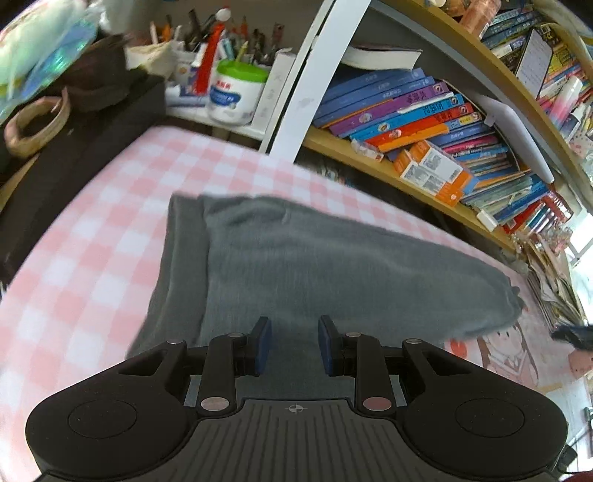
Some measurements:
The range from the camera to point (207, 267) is 19.7 cm.
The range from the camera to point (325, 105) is 41.9 cm.
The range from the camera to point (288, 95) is 38.6 cm.
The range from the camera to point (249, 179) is 33.8 cm.
